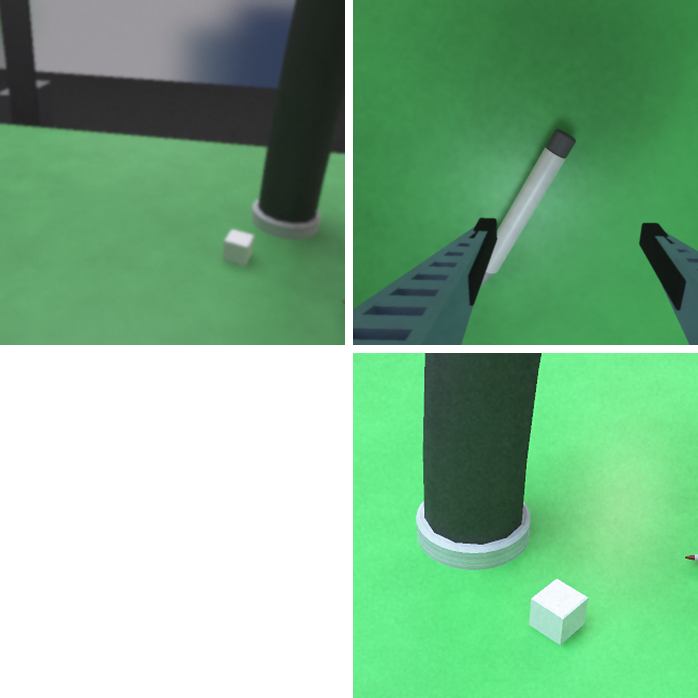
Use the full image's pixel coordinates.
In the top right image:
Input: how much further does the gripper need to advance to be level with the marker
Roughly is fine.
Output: 51 millimeters
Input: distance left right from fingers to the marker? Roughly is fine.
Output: 21 millimeters left
